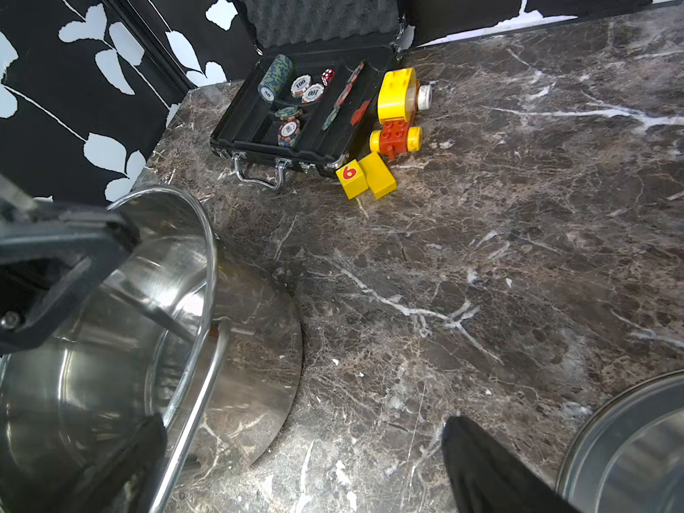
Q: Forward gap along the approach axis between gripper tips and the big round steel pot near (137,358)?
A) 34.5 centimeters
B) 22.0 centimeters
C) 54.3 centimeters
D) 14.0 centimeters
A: B
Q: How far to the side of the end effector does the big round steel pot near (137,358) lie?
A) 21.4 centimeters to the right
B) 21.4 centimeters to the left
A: B
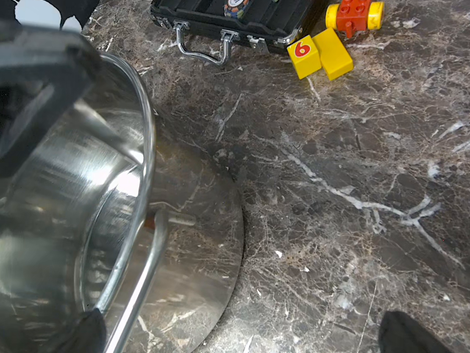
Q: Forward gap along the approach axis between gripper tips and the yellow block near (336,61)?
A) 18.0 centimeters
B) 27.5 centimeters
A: B
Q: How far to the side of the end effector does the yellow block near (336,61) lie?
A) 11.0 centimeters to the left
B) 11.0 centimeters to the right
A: B
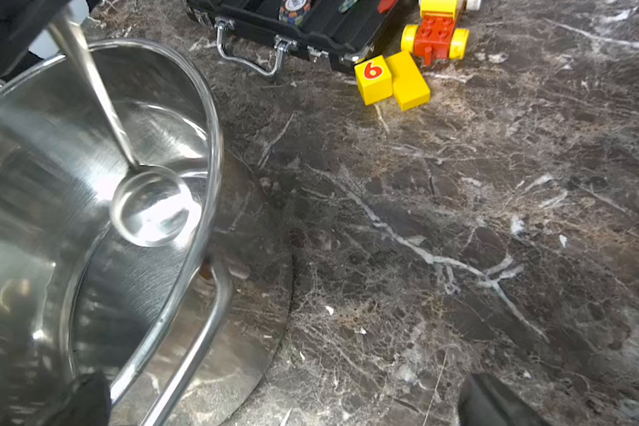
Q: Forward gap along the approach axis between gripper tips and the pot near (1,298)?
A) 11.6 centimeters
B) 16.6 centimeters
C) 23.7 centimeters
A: B
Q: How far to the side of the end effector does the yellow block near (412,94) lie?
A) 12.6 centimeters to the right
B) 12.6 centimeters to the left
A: A
